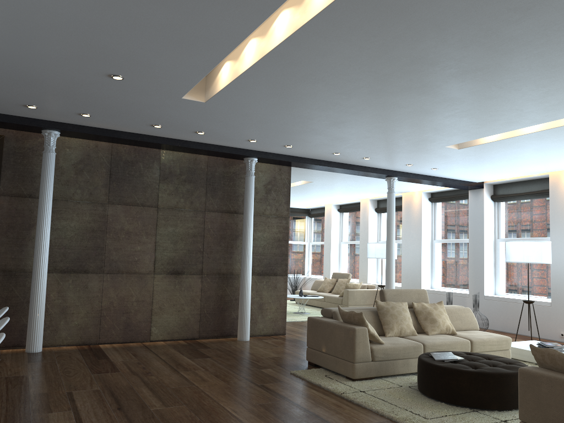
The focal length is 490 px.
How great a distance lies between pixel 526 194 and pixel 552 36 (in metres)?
6.69

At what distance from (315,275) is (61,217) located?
1059 cm

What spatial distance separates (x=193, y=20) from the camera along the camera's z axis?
351cm

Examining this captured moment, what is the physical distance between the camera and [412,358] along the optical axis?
5638 millimetres

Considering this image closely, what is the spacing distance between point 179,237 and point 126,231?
31.7 inches

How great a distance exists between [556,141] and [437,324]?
2.95 m

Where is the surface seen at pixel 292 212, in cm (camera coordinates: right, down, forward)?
(36, 3, 1656)

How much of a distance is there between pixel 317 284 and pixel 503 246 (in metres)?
5.44

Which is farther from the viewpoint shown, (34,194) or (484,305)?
(484,305)

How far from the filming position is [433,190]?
11548mm

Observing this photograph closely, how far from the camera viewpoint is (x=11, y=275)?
254 inches

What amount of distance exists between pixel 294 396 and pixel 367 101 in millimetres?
3084

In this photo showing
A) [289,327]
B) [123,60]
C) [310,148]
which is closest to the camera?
[123,60]

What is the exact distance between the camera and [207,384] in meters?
5.01

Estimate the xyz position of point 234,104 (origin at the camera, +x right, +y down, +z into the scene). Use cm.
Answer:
(-53, -119, 544)

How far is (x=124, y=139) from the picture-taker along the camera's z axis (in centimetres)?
688

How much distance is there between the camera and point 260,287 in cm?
814

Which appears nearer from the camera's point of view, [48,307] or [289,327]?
[48,307]

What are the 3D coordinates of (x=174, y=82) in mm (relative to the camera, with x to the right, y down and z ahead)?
(-1062, -1269, 4818)

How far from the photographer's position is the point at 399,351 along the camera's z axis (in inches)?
217

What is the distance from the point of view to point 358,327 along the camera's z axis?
210 inches

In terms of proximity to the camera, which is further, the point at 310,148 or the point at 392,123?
the point at 310,148

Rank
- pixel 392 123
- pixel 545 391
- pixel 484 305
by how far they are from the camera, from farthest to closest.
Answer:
pixel 484 305, pixel 392 123, pixel 545 391
